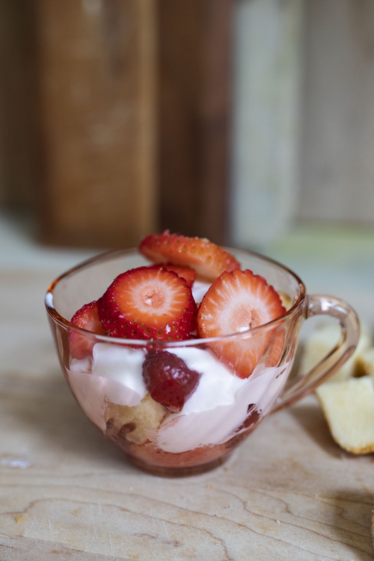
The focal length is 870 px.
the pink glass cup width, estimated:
10 cm
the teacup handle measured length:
5 cm
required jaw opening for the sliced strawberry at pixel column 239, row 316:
3 cm
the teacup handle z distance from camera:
35 cm
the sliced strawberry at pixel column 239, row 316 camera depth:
31 cm
